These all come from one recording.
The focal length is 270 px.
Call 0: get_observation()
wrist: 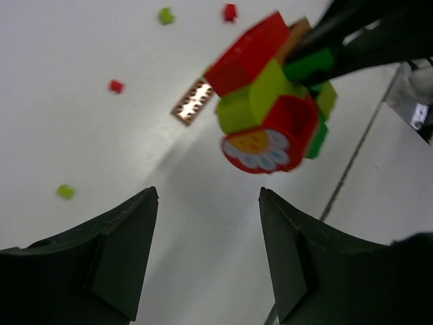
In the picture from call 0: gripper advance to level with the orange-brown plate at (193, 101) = 219 mm
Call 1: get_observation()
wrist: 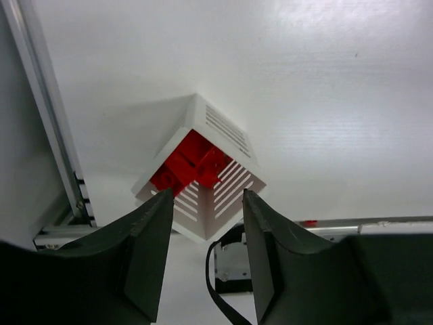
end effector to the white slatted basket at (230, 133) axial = 97 mm
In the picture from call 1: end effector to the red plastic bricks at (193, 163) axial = 67 mm
